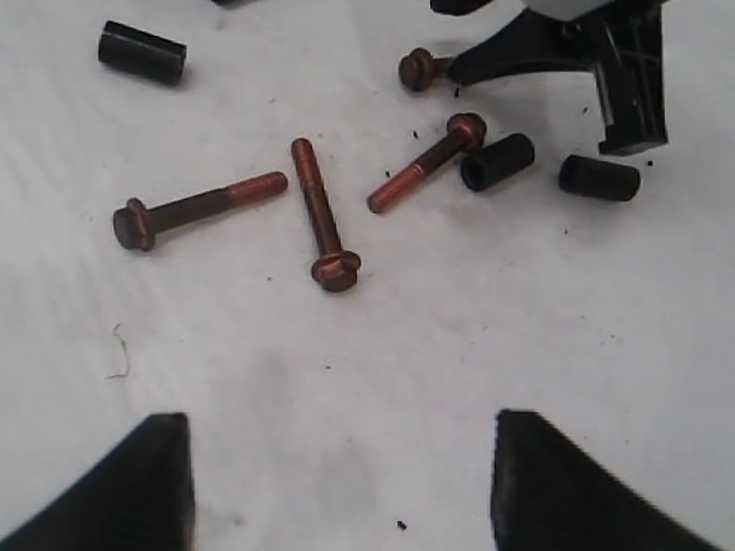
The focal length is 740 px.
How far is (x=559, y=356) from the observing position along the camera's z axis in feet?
1.030

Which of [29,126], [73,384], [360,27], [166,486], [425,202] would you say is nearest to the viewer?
[166,486]

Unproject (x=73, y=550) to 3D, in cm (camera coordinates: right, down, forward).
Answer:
(-3.0, 2.8, 7.6)

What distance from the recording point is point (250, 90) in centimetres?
33.0

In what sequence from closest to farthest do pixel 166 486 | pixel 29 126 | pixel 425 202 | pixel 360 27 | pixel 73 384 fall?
pixel 166 486
pixel 73 384
pixel 29 126
pixel 425 202
pixel 360 27

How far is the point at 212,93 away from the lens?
32.2cm

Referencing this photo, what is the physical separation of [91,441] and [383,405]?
0.339 ft

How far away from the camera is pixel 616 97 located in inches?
11.02

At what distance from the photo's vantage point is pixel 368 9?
14.97 inches

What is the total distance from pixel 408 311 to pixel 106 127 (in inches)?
5.67

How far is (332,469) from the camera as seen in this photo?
0.850 ft

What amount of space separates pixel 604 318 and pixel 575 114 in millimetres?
121

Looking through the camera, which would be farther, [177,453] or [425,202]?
[425,202]

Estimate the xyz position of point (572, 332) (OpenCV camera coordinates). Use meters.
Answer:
(0.088, 0.024, 0.322)

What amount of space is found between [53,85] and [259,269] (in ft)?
0.377

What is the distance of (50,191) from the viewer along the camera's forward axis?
0.275 metres

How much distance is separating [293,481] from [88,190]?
0.443 feet

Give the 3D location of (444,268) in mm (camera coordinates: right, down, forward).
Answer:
(33, -3, 317)

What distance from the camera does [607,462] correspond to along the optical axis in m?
0.297

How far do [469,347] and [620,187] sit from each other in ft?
0.395

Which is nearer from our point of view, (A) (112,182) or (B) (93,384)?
(B) (93,384)

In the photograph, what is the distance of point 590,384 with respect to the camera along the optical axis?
312 millimetres

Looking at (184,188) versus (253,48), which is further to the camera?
(253,48)
